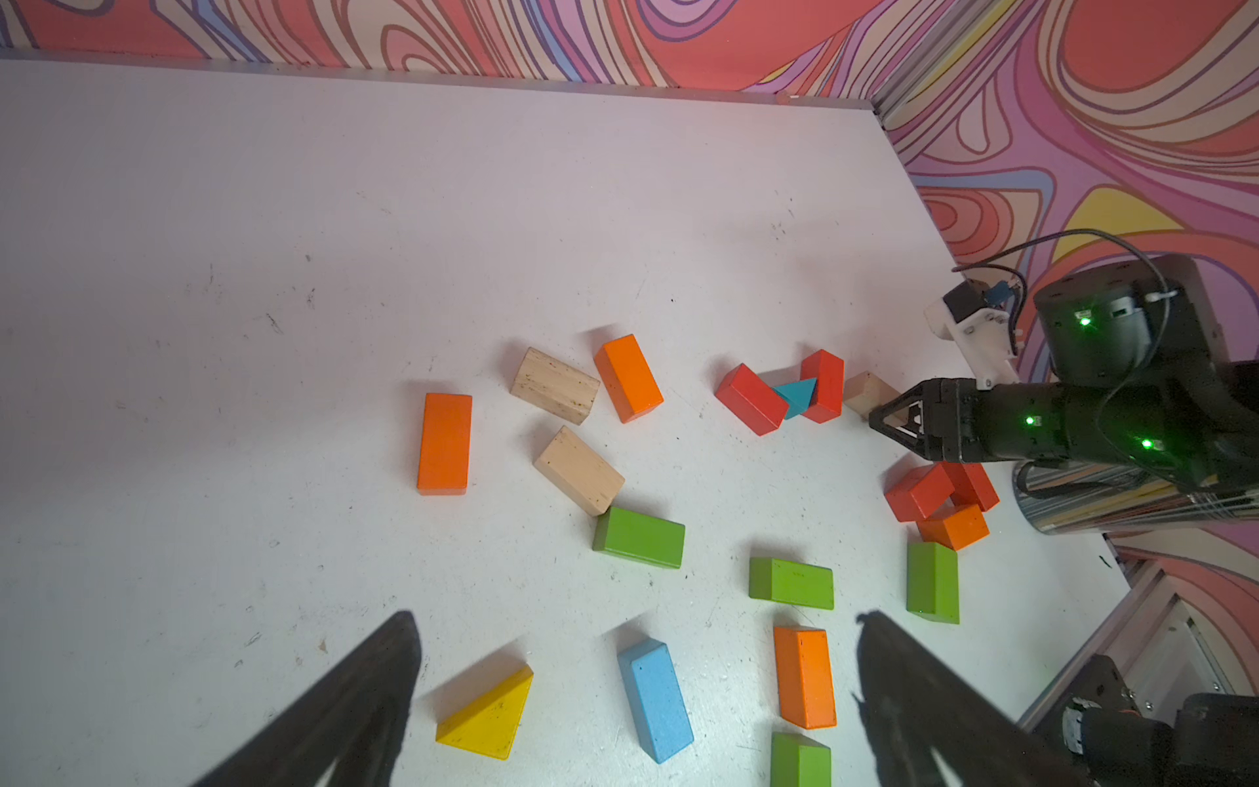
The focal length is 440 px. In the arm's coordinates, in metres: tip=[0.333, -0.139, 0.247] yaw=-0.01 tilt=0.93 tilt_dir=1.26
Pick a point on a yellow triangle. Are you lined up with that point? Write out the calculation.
Yellow triangle: at (488, 714)
Going straight down, the gripper lands at: (504, 605)
Gap right in the image ≈ -0.006 m
Gap up in the image ≈ -0.053 m
Image right, in the arm's axes = (cos(yaw), sin(yaw)) = (cos(-0.01), sin(-0.01)) = (1.000, -0.010)
Image up, in the arm's axes = (-sin(yaw), cos(yaw)) = (0.010, 1.000)
Move = gap right × image right + gap up × image up = -0.006 × (1.000, -0.010) + (-0.053) × (0.010, 1.000) = (-0.007, -0.053) m
Goal = tip + move = (0.333, -0.139) + (-0.007, -0.053) = (0.326, -0.192) m
Length of the move = √((-0.007)² + (-0.053)²) = 0.053 m
Lined up (within 0.02 m)? 0.053 ≥ 0.02, so no
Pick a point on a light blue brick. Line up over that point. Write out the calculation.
Light blue brick: at (654, 698)
Going straight down, the gripper lands at: (504, 605)
Gap right in the image ≈ 0.098 m
Gap up in the image ≈ -0.052 m
Image right, in the arm's axes = (cos(yaw), sin(yaw)) = (cos(-0.01), sin(-0.01)) = (1.000, -0.010)
Image up, in the arm's axes = (-sin(yaw), cos(yaw)) = (0.010, 1.000)
Move = gap right × image right + gap up × image up = 0.098 × (1.000, -0.010) + (-0.052) × (0.010, 1.000) = (0.097, -0.053) m
Goal = tip + move = (0.333, -0.139) + (0.097, -0.053) = (0.430, -0.192) m
Length of the move = √(0.097² + (-0.053)²) = 0.111 m
Already lined up (within 0.02 m)? 0.111 ≥ 0.02, so no
